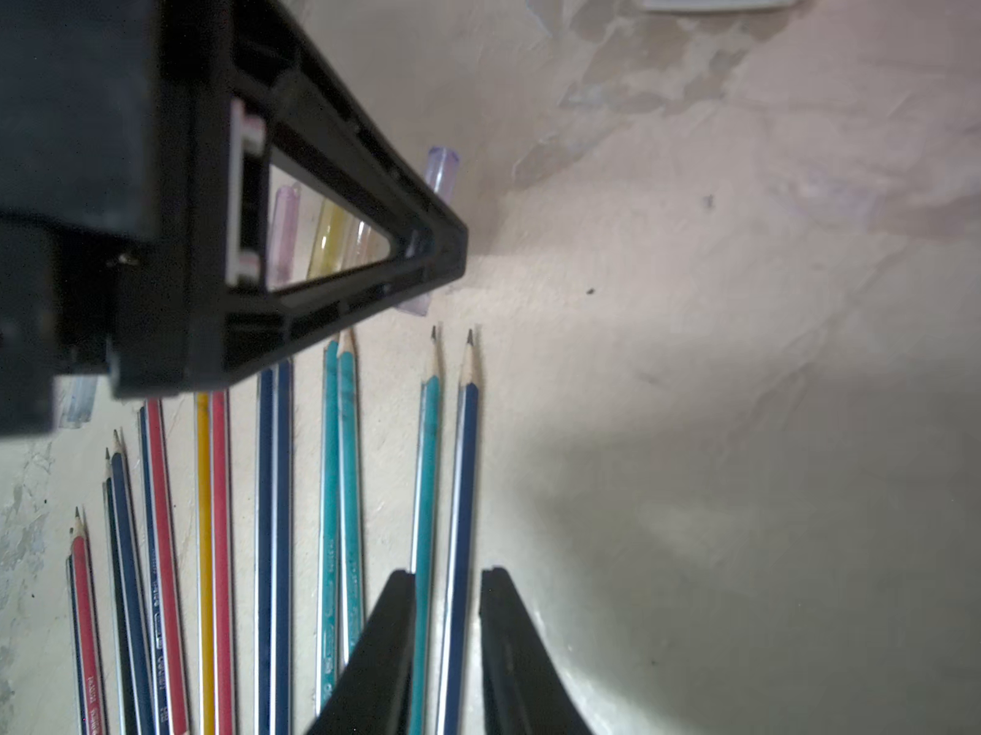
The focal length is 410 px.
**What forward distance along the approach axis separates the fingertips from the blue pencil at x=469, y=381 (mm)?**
65mm

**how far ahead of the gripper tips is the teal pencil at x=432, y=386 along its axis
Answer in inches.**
2.7in

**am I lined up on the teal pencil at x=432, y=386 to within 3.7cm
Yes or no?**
yes

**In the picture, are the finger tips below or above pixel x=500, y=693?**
above

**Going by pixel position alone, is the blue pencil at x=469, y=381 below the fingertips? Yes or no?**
no

